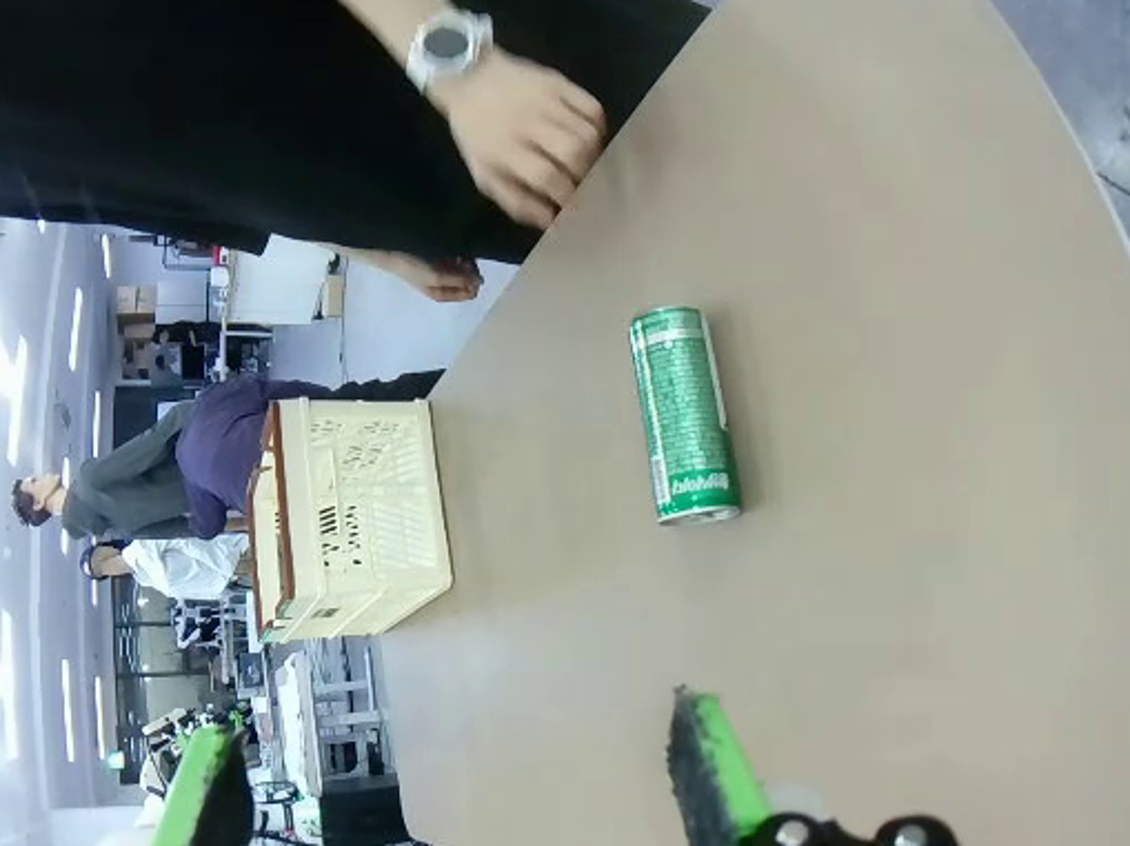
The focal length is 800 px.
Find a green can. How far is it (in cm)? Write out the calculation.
Pixel: (676, 363)
Opposite edges: (667, 307), (701, 519)
Apparent span = sqrt((701 - 667)^2 + (519 - 307)^2) = 215 px
Real span: about 13.2 cm
Distance = focal length * real span / apparent span = 800 * 13.2 / 215 = 49.1 cm
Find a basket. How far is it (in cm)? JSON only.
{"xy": [345, 494], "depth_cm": 95.7}
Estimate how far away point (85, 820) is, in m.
4.851
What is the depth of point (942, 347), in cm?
33.2
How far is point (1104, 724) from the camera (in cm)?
25.0
